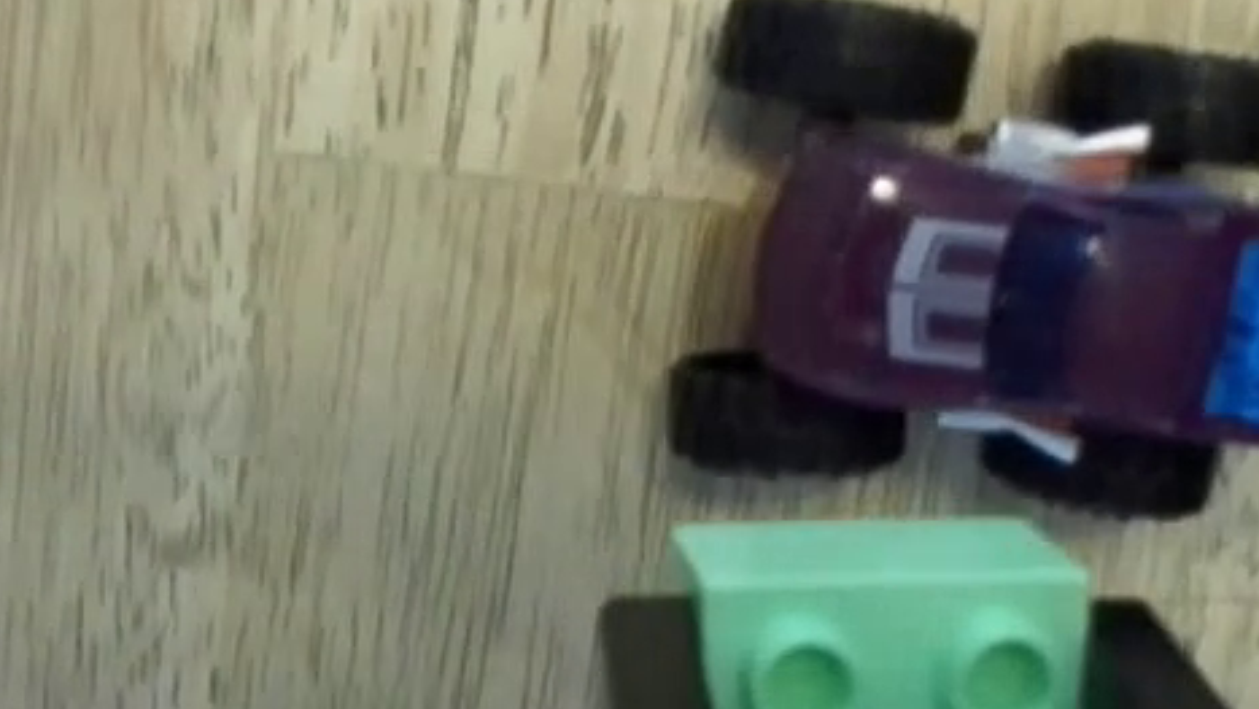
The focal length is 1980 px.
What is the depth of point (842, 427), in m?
0.217
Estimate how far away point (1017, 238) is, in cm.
19.6
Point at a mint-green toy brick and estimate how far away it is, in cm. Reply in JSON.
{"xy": [893, 634], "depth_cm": 15.4}
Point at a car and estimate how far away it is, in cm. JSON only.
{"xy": [1023, 292], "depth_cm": 19.7}
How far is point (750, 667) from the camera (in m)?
0.152
